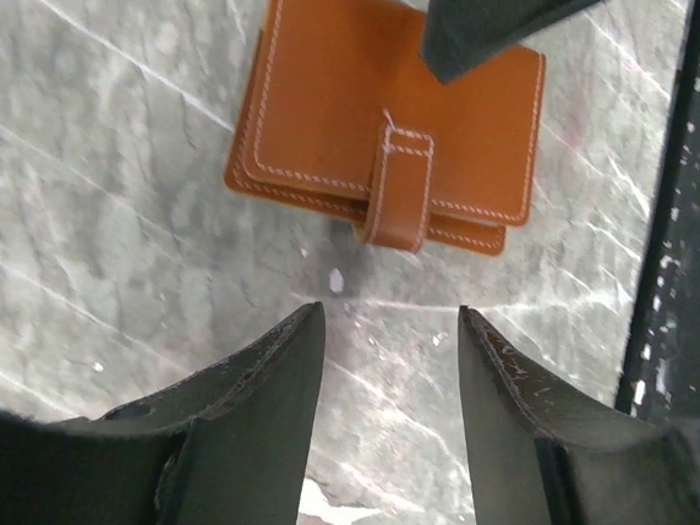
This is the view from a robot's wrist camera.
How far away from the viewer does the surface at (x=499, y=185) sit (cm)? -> 18.9 centimeters
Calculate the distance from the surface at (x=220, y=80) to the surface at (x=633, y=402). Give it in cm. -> 21.6 centimeters
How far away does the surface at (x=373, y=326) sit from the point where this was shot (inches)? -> 7.8 inches
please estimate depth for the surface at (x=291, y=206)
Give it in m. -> 0.191 meters
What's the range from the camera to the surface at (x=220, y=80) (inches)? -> 7.2 inches
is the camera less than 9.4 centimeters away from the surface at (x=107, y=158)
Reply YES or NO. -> NO
